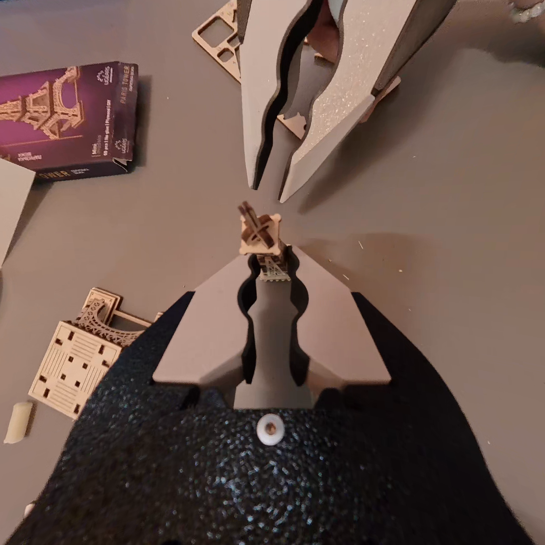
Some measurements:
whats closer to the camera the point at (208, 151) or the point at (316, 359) point at (316, 359)
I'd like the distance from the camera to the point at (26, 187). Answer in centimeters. 19
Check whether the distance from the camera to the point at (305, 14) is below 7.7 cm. No
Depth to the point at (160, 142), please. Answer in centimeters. 20
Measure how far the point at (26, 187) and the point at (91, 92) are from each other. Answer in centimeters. 10
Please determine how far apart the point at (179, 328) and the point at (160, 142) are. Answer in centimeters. 19
